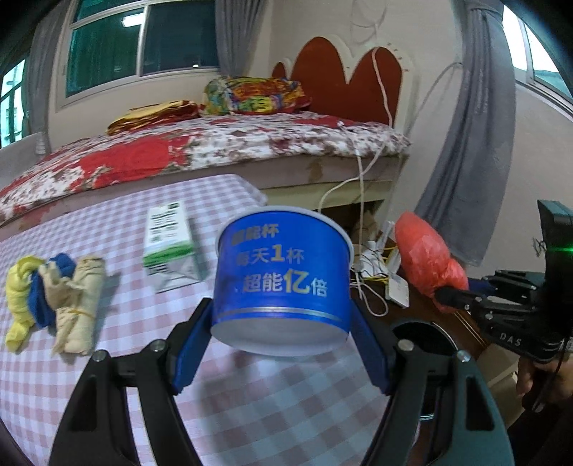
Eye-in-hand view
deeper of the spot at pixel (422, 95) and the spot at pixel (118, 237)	spot at pixel (422, 95)
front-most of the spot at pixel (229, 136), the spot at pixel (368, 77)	spot at pixel (229, 136)
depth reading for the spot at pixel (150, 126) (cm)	78.4
